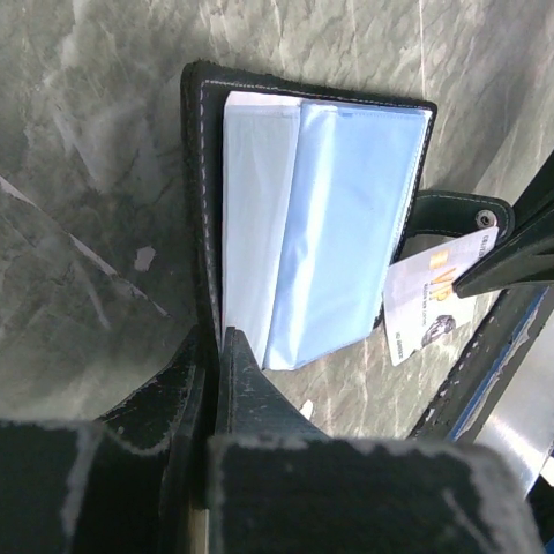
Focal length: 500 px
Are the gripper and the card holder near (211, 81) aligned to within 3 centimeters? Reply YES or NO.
NO
